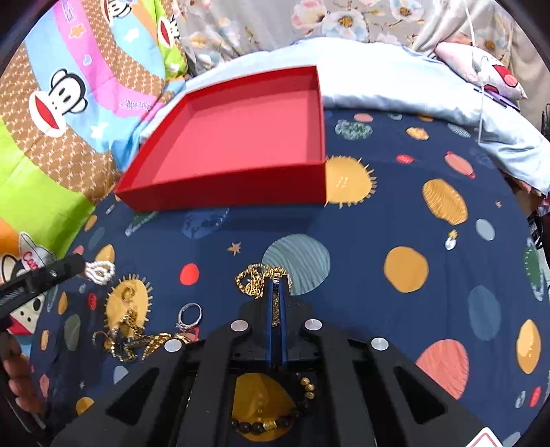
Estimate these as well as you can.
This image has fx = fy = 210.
Query: Depth of the empty red cardboard tray at <220, 193> from the viewer in cm? Leave out the unit. (Use 'N/A' if it's out of view.)
Result: 18.1
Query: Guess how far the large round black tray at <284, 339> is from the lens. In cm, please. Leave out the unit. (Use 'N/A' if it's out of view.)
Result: N/A
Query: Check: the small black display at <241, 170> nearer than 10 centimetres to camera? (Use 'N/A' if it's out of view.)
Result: N/A
